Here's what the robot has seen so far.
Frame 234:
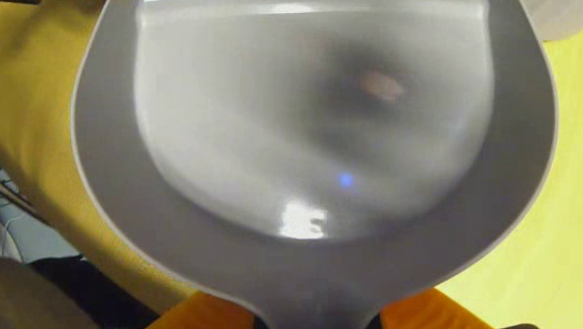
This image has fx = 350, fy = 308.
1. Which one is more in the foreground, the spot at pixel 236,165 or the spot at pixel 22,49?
The spot at pixel 236,165 is nearer the lens.
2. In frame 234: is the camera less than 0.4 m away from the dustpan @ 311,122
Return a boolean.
True
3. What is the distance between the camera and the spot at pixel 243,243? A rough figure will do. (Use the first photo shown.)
About 0.15 m.
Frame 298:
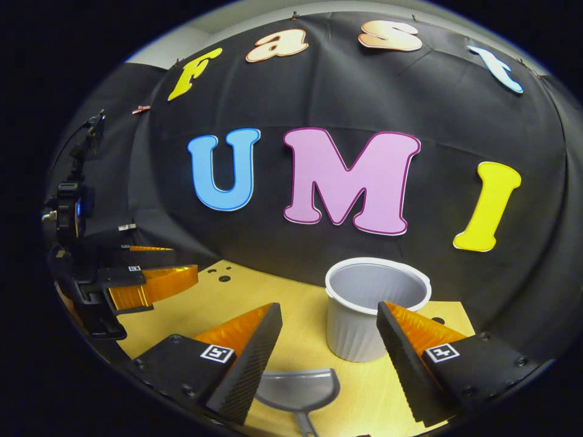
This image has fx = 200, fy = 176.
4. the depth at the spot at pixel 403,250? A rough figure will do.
Somewhere near 0.48 m.
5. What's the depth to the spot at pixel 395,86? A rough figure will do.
0.34 m from the camera.
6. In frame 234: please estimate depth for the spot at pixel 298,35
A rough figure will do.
I'd say 0.16 m.
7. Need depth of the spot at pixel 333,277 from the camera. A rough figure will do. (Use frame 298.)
The camera is 0.40 m from the spot at pixel 333,277.
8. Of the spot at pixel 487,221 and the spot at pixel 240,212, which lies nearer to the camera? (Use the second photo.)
the spot at pixel 487,221
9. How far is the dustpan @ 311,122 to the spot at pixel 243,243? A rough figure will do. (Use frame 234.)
They're about 0.07 m apart.
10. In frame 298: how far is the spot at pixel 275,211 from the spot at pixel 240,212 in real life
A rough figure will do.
Approximately 0.15 m.
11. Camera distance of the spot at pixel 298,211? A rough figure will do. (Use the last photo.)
The spot at pixel 298,211 sits about 0.58 m away.
